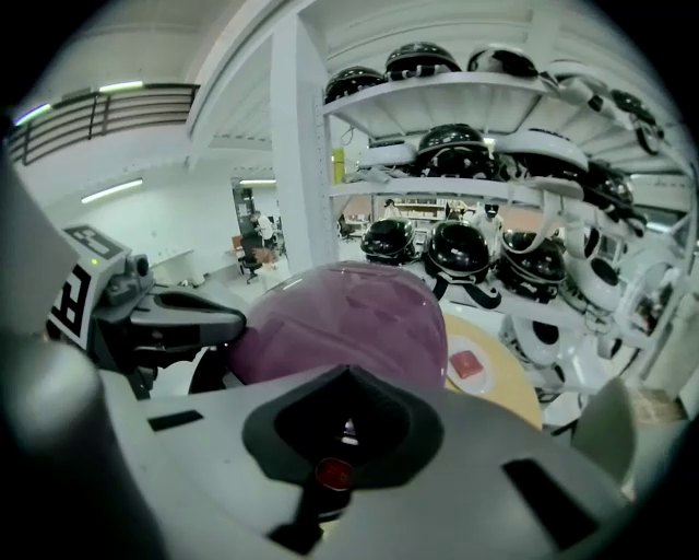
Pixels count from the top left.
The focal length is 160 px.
> Need depth of the plate seen at <473, 384> from the camera. (in inches) No need to be exact. Number only. If something is missing from the image, reply "null".
10
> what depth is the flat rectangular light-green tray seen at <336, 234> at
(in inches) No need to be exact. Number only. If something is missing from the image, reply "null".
null
